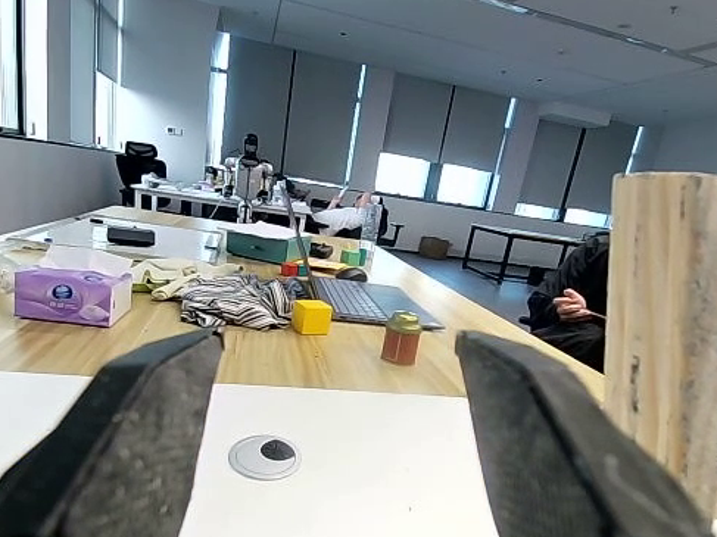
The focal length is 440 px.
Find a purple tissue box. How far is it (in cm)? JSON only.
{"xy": [84, 297], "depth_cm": 58.3}
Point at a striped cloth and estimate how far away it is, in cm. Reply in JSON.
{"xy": [242, 300], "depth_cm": 68.5}
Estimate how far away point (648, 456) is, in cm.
5.9
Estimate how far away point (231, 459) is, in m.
0.35
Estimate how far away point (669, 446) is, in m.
0.15
